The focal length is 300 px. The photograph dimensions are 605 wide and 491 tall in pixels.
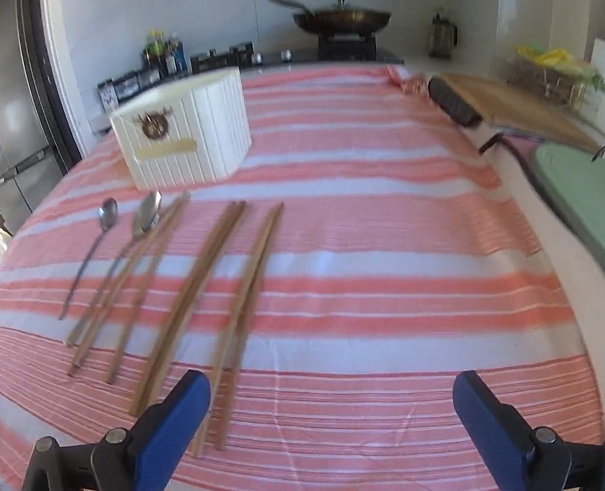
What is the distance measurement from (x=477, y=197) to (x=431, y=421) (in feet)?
0.872

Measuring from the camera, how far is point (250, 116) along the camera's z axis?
0.538 metres

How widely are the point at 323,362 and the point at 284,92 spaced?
657mm

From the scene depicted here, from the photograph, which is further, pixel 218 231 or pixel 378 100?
pixel 378 100

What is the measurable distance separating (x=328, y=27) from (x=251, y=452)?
0.977 meters

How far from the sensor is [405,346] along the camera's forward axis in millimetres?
193

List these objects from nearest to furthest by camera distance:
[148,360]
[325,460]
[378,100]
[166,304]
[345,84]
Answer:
[325,460]
[148,360]
[166,304]
[378,100]
[345,84]

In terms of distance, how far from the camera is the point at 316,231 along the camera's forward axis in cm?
28.5

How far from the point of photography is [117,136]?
0.327 m

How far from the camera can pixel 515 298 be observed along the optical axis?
0.204 meters

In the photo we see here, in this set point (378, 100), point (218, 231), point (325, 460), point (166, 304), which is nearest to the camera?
point (325, 460)

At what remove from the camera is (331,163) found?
38.2 cm

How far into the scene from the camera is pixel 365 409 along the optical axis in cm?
16.1

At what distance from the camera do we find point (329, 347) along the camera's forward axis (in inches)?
7.72

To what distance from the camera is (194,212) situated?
315mm

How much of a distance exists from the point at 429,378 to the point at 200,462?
158 mm

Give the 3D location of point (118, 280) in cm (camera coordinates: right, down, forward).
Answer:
(-17.6, 2.8, 24.5)

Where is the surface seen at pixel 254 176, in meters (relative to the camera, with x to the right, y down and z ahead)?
(-0.061, -0.088, 0.366)

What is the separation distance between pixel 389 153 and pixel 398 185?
84 millimetres

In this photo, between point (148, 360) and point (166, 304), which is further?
point (166, 304)

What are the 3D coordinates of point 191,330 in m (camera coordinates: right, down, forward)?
(-0.085, 0.061, 0.208)

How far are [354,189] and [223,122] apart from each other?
0.189 metres

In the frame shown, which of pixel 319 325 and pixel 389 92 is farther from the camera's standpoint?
pixel 389 92
